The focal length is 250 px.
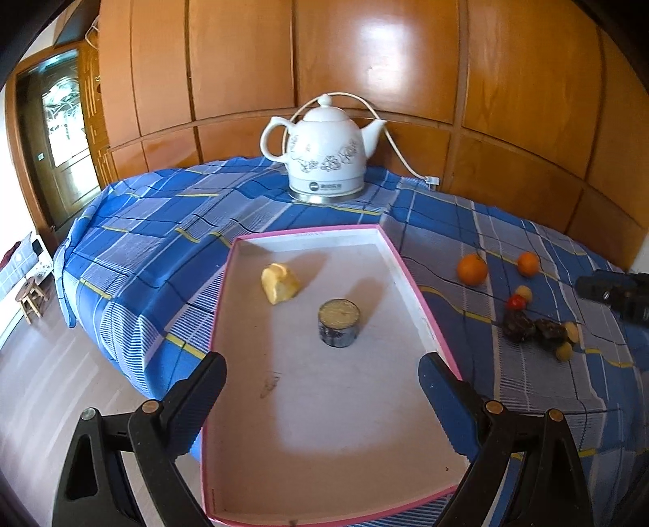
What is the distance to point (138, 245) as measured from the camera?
1.186ft

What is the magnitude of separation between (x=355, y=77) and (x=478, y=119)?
0.941ft

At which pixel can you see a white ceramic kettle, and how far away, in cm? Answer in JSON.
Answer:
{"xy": [324, 153], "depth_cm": 37.3}

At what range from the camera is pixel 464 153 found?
0.44 metres

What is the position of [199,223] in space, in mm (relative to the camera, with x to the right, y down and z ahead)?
(-207, -99, 376)

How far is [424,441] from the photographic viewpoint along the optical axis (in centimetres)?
14.9

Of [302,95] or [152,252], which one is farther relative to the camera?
[302,95]

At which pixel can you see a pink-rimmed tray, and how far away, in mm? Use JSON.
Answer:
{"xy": [409, 279], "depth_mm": 239}

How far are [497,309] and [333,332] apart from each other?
0.21 m

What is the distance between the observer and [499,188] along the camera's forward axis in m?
0.45

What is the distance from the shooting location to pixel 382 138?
0.50m

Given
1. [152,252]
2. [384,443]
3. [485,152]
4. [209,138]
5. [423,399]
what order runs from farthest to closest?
1. [209,138]
2. [485,152]
3. [152,252]
4. [423,399]
5. [384,443]

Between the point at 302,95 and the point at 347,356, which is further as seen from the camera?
the point at 302,95

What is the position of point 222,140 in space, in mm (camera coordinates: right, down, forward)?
(-309, -442, 639)

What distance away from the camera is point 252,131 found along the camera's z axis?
0.60 metres

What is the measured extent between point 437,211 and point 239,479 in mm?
478

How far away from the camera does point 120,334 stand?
0.23 metres

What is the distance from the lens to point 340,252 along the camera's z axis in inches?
12.41

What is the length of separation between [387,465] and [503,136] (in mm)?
620

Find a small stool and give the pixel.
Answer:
[30,298]

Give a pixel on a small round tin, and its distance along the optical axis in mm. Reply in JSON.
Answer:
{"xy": [339, 322], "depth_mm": 202}
